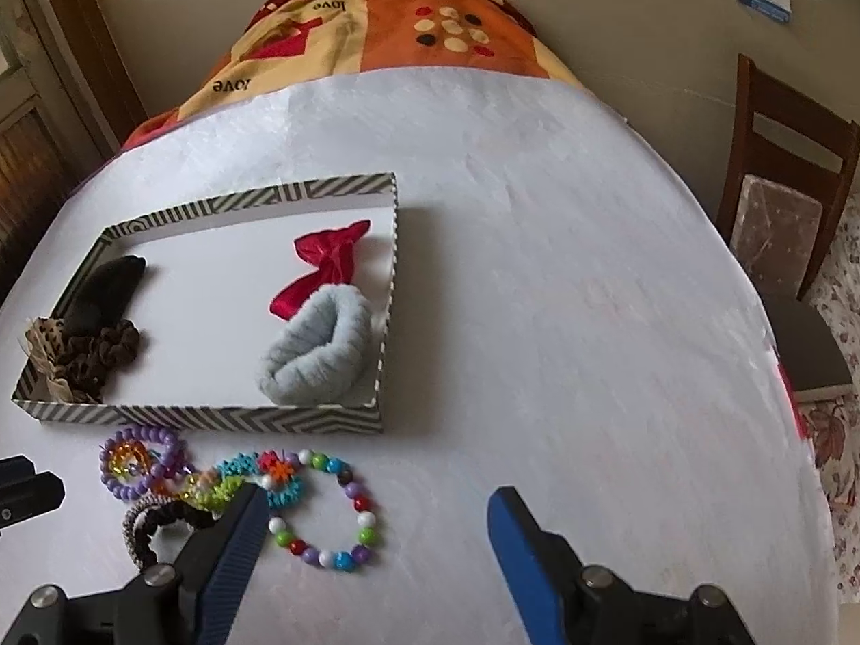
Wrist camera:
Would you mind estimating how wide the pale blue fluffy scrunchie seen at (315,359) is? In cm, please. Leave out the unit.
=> 5.1
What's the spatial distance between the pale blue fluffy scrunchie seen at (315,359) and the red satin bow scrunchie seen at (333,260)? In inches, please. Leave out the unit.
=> 3.5
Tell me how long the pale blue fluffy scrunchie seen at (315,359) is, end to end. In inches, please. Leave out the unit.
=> 3.0
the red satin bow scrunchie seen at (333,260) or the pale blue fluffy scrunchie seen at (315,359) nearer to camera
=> pale blue fluffy scrunchie
